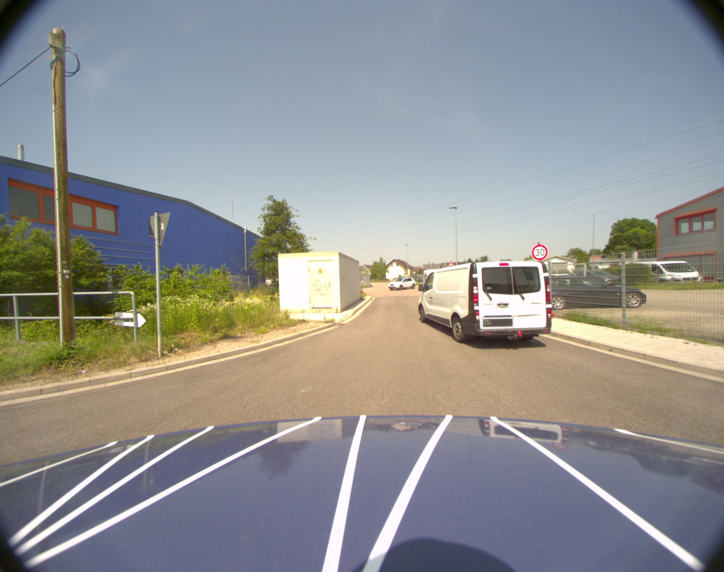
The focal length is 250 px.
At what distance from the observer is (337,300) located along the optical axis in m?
11.9

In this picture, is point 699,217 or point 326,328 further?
point 699,217

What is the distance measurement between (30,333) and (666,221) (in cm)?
4185

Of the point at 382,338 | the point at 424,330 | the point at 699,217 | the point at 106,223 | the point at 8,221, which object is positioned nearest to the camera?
the point at 382,338

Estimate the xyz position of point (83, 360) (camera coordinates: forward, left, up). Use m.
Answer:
(4.94, 5.44, -1.39)

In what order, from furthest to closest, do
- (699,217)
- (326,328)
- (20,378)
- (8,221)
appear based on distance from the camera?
(699,217) > (8,221) > (326,328) > (20,378)

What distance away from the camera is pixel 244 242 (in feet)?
84.8

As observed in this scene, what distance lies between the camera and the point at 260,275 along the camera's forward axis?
76.6 ft

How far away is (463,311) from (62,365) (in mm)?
8149

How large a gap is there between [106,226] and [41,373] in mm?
13435

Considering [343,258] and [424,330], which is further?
[343,258]

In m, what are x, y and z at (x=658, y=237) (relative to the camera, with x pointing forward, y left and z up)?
(23.66, -27.49, 4.78)

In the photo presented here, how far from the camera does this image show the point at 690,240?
21015mm

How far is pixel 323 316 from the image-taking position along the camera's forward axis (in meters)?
9.78

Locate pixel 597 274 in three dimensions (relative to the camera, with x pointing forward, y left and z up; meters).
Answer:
(7.40, -6.81, 0.41)

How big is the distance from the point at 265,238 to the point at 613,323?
81.3 feet

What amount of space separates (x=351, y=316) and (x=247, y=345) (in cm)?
570

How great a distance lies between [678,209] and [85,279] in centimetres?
4083

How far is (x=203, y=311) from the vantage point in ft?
25.5

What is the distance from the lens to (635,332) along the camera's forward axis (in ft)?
22.5

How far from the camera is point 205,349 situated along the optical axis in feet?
21.6

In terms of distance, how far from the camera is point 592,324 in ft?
24.8

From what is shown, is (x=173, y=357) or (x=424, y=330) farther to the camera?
(x=424, y=330)
